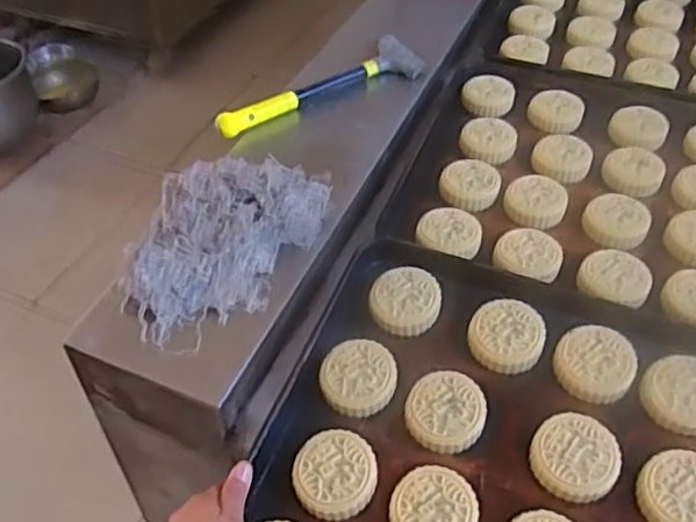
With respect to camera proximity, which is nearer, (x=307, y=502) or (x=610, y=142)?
(x=307, y=502)

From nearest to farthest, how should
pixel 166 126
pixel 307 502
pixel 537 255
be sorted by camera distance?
pixel 307 502
pixel 537 255
pixel 166 126

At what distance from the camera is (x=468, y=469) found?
25.11 inches

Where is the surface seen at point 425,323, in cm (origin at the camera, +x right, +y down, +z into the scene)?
(7.8, 6.2, 71.4)

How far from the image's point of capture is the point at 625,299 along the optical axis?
737 millimetres

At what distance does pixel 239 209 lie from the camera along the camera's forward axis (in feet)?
2.443

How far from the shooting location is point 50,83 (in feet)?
8.107

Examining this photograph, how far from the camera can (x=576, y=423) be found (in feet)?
2.074

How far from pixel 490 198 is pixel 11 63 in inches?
74.52

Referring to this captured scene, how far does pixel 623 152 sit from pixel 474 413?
42.3 cm

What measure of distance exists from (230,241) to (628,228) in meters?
0.441

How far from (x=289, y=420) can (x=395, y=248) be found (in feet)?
0.715

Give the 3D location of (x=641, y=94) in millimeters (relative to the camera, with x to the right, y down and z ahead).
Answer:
(417, -236, 991)

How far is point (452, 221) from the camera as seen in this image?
0.799 metres

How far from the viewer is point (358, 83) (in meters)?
0.986

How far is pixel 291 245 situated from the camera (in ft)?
2.504

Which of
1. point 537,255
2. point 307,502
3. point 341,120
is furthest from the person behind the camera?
point 341,120

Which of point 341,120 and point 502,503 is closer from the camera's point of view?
point 502,503

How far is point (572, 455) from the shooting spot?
0.615m

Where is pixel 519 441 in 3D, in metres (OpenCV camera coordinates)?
(0.155, 0.161, 0.650)

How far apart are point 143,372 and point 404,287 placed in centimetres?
26.5

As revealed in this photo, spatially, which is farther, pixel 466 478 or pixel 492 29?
pixel 492 29

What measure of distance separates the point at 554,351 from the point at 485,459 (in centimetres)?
12.6
